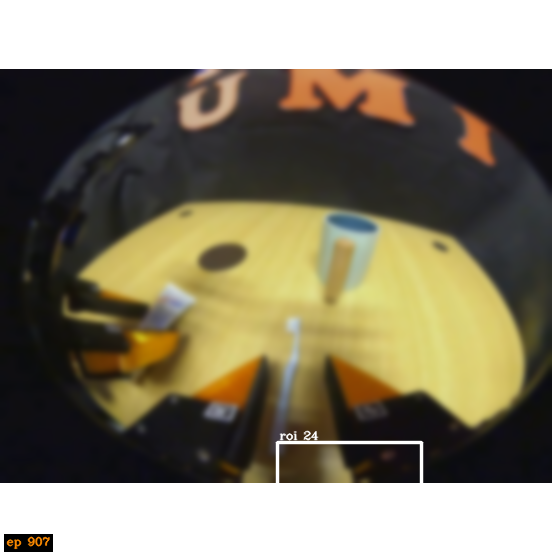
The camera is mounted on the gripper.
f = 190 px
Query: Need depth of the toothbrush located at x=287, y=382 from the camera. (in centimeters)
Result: 14.6 centimeters
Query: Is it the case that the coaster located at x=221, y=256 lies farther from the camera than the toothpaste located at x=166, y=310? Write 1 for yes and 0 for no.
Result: 1
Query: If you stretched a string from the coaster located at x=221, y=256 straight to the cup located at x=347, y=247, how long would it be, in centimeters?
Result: 23.0 centimeters
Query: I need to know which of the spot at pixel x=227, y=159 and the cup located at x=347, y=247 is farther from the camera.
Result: the spot at pixel x=227, y=159
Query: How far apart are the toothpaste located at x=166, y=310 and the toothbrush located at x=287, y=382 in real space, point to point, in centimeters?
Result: 17.4 centimeters
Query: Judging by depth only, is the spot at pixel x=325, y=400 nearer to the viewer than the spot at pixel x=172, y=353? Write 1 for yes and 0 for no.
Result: 1
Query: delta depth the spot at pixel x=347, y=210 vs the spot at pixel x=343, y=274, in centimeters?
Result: 30.9 centimeters
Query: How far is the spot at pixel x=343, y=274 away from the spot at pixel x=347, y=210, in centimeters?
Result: 41.0 centimeters
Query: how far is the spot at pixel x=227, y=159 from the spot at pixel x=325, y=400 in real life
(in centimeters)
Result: 65.0 centimeters
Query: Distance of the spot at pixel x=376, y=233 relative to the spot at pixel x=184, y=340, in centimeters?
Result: 27.3 centimeters
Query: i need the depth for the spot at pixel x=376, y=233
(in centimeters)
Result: 19.0 centimeters
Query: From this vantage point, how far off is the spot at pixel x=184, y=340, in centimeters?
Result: 19.0 centimeters
